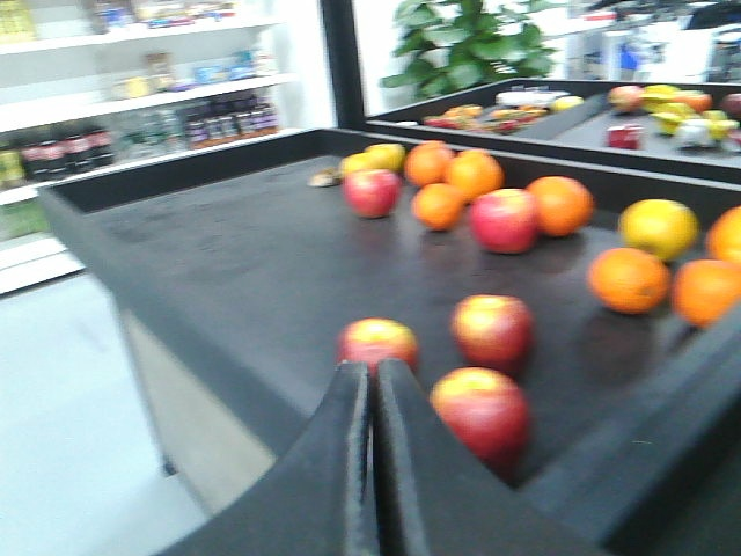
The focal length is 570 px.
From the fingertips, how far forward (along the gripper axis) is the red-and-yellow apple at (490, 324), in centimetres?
around 36.7 centimetres
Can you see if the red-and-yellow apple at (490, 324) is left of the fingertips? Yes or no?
no
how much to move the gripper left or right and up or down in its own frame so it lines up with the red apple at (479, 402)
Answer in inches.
right 3.3 inches and down 6.9 inches
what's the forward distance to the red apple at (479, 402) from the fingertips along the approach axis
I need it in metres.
around 0.250 metres
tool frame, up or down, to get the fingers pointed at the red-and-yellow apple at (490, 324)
down
